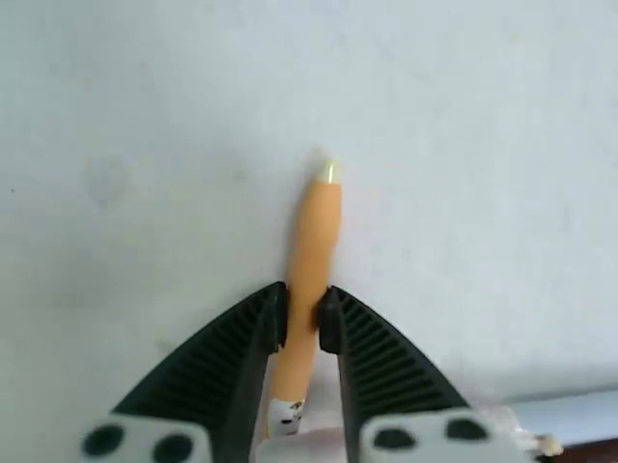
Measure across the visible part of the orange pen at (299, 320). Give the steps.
Real size ≈ 8.4 cm
Endpoints: (280, 433), (328, 161)
Apparent size = sqrt((328 - 280)^2 + (433 - 161)^2) = 276 px
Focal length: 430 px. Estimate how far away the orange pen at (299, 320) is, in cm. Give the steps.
Distance from the camera = focal length * real size / apparent size = 430 * 8.4 / 276 = 13.1 cm
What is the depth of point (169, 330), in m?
0.136
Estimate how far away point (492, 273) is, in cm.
12.9
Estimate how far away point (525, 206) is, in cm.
12.4
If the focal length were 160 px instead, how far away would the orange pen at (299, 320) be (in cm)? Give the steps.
Distance from the camera = focal length * real size / apparent size = 160 * 8.4 / 276 = 4.9 cm
